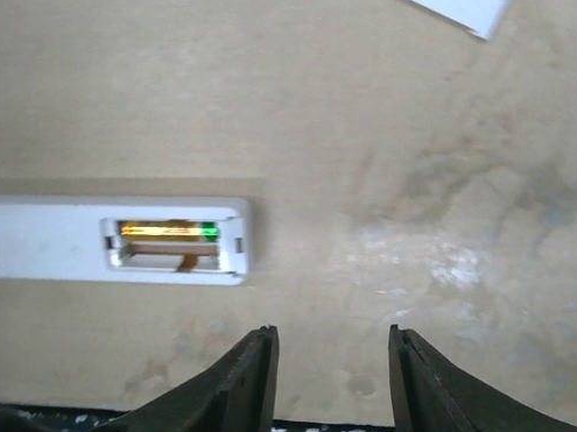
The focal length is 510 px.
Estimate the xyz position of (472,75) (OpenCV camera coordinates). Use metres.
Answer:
(0.074, -0.057, 0.201)

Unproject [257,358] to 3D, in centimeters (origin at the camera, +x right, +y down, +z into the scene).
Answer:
(-0.8, 3.6, 12.8)

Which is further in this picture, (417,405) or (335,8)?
(335,8)

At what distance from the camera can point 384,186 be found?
219 millimetres

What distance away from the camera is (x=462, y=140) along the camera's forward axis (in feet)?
0.682

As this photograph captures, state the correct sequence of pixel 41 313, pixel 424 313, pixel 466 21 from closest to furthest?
pixel 466 21 < pixel 424 313 < pixel 41 313

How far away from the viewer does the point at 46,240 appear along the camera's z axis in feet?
0.761

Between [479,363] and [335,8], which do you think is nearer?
[335,8]

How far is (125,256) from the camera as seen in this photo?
227 mm

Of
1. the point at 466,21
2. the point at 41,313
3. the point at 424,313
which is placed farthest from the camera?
the point at 41,313

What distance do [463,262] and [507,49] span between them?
0.297 ft

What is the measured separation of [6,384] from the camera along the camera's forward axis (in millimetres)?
283

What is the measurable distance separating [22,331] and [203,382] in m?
0.209

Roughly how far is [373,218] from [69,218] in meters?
0.131

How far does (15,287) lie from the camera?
0.872 ft

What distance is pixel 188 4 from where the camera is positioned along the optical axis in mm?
216

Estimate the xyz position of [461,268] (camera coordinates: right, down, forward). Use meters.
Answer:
(0.078, 0.024, 0.221)

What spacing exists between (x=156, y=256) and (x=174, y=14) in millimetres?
101

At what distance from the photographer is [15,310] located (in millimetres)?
270

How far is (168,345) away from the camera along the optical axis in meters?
0.259

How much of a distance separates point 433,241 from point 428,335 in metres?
0.047

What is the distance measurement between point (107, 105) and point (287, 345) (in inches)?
5.38

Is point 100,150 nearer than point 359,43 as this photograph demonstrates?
No
